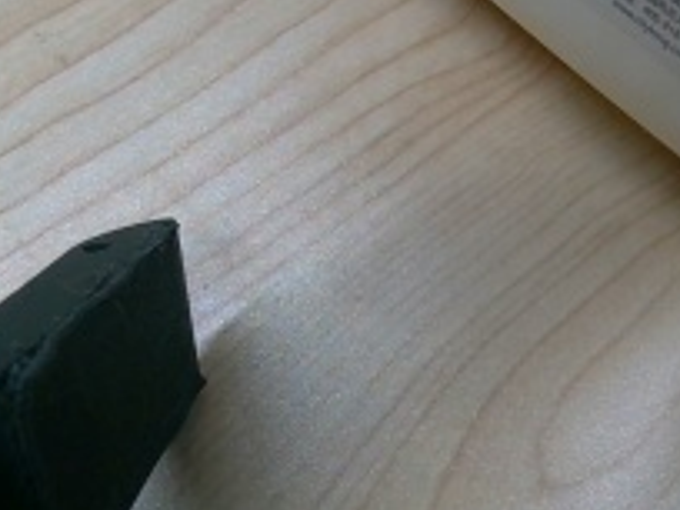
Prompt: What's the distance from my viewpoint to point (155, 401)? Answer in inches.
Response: 3.4 in

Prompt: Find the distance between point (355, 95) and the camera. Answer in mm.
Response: 130 mm

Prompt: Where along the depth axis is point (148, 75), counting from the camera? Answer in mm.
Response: 135 mm

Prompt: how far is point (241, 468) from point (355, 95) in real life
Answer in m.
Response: 0.065 m

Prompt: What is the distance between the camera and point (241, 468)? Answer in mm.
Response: 108 mm

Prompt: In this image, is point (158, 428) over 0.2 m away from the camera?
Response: nope

